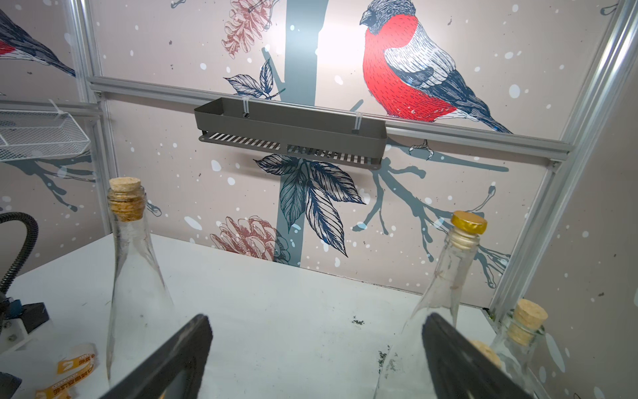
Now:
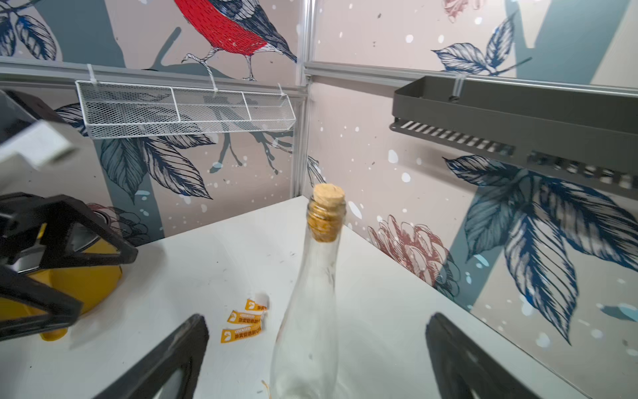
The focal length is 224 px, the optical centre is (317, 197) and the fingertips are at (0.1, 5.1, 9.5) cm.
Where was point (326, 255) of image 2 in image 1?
[137, 232]
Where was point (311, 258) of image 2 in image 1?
[123, 238]
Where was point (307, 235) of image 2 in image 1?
[115, 221]
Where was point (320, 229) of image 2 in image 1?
[124, 210]
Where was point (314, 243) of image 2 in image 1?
[121, 224]
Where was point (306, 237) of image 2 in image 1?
[114, 224]
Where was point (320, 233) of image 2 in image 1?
[125, 214]
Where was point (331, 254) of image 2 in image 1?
[141, 230]
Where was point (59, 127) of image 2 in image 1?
out of view
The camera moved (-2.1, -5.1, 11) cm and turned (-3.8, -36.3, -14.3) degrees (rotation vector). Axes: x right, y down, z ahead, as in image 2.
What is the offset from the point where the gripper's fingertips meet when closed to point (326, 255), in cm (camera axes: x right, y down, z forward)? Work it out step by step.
In image 1: (137, 232)
Lens distortion: small
Without the rotation = (137, 232) rotated by (3.8, 36.3, 14.3) degrees = (306, 191)
Parallax in y = 191 - 255 = -64 px
Pixels from centre = 191 - 197 = -6 px
Depth = (focal length * move down - pixels from centre * move ahead) / parallax = (224 * (-5.1) - (-6) * 11) / (-64) = (-1142.4 - (-66)) / (-64) = -1076.4 / (-64) = 16.8 cm
Right of the camera ~ 0.7 cm
Down from the camera ~ 4.1 cm
From the fingertips = (right, down, depth) - fingertips = (0.7, 4.1, 16.8) - (0.1, 5.1, 9.5) = (0.6, -1.0, 7.3) cm
Would the fingertips close on that exact spot? no
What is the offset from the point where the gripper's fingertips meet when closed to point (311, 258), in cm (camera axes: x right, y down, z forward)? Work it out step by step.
In image 1: (123, 238)
Lens distortion: small
Without the rotation = (123, 238) rotated by (3.8, 36.3, 14.3) degrees = (297, 193)
Parallax in y = 193 - 258 = -65 px
Pixels from centre = 193 - 197 = -4 px
Depth = (focal length * move down - pixels from centre * move ahead) / parallax = (224 * (-5.1) - (-4) * 11) / (-65) = (-1142.4 - (-44)) / (-65) = -1098.4 / (-65) = 16.9 cm
Right of the camera ~ -0.4 cm
Down from the camera ~ 4.3 cm
From the fingertips = (right, down, depth) - fingertips = (-0.4, 4.3, 16.9) - (0.1, 5.1, 9.5) = (-0.5, -0.8, 7.4) cm
Would the fingertips close on that exact spot? no
